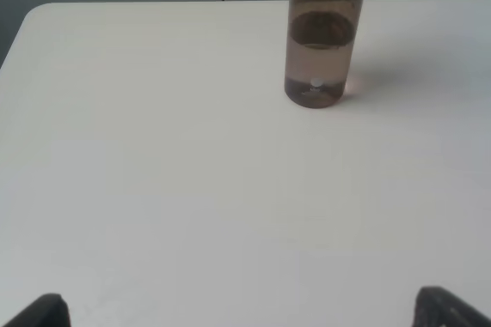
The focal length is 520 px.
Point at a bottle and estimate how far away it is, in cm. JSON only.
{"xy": [325, 1], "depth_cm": 43.2}
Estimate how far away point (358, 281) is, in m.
0.389
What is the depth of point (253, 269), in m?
0.398
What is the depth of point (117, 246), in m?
0.414
